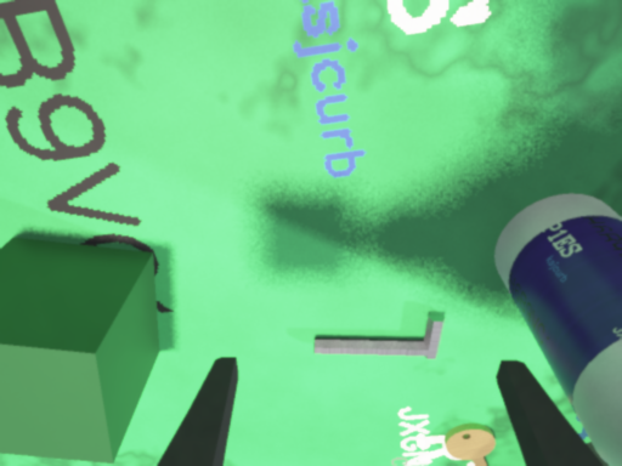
How much distance separates the camera from the hex key located at [386, 345]? Reply in plain English.

0.186 m or so.

Can you tell how far the block located at [73, 347] is from the camera? Reply in plain English.

Somewhere near 0.129 m.

Give the depth of point [326, 283] relative to the camera. Reply in plain English.

Looks like 0.176 m.

Which of point [96, 259] or point [44, 86] is the shorter distance from the camera? Reply in plain English.

Closer: point [44, 86]

